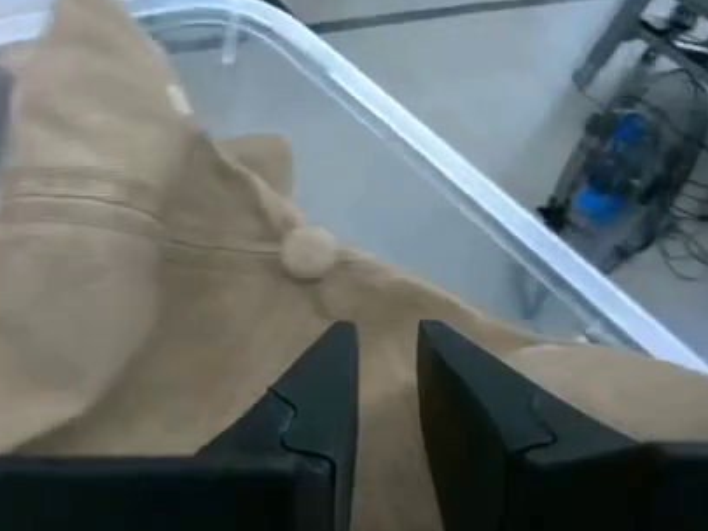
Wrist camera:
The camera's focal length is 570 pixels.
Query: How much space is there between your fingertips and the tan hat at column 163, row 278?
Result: 0.062 meters.
